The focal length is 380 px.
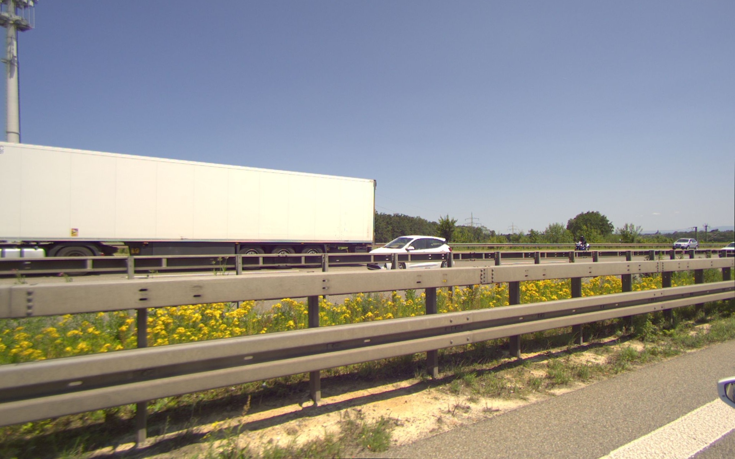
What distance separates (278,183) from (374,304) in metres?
10.8

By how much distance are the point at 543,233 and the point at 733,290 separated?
51.6 m

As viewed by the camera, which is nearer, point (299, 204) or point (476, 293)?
point (476, 293)

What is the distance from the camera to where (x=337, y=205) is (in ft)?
55.8

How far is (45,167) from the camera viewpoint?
13744mm

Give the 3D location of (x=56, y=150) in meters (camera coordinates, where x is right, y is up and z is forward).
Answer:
(-9.96, 2.50, 11.94)

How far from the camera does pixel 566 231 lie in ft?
180

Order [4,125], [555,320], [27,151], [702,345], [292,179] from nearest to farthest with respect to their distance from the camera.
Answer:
[555,320] < [702,345] < [27,151] < [292,179] < [4,125]

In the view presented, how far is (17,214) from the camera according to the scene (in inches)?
457

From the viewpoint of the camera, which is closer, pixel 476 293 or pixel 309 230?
pixel 476 293

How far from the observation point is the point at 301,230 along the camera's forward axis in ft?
53.0

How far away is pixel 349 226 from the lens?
56.9 ft

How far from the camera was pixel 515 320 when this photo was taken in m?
4.25

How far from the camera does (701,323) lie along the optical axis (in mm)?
6598

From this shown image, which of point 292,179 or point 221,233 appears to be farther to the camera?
point 292,179

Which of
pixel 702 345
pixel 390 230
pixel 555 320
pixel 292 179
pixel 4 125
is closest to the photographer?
pixel 555 320

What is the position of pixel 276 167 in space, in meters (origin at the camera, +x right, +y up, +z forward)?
(-3.88, 2.56, 15.57)

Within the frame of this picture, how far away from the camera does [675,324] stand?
19.9ft

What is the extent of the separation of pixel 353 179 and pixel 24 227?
38.3 ft

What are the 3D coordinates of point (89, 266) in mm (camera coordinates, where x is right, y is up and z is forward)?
(-3502, -412, 4706)

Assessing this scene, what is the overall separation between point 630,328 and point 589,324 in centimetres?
59

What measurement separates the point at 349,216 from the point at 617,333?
12729 mm

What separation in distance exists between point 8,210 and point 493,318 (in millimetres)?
14523
